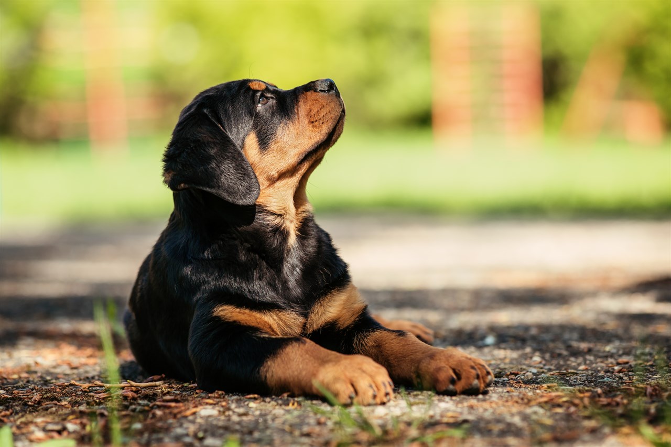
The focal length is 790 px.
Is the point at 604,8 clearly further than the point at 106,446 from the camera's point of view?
Yes

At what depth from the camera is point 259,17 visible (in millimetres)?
20391

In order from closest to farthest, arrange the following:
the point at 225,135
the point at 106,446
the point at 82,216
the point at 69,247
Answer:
the point at 106,446
the point at 225,135
the point at 69,247
the point at 82,216

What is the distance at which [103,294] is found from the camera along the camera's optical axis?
6.66m

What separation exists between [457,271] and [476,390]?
4.42 m

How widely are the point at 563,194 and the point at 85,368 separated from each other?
30.8 ft

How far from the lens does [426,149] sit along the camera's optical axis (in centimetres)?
1998

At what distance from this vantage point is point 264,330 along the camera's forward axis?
3100 millimetres

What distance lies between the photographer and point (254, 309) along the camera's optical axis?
3.18m

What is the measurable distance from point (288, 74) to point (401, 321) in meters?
14.8

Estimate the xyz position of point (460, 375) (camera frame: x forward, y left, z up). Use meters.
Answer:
(2.83, -0.45, -0.55)

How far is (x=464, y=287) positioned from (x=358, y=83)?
21.5m

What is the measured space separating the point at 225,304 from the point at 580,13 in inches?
981

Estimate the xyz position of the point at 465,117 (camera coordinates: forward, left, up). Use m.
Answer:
(22.39, -3.70, 3.01)

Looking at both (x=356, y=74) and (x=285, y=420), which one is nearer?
(x=285, y=420)

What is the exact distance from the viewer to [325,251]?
362cm

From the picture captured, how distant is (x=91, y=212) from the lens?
1357 cm

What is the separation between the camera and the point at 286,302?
3.29 m

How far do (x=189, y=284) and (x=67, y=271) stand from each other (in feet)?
17.1

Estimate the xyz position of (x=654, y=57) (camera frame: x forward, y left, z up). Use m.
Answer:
(20.98, -8.50, 4.43)

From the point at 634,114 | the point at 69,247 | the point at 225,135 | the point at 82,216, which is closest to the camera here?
the point at 225,135

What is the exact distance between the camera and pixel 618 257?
7.41m

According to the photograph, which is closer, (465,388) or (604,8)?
(465,388)
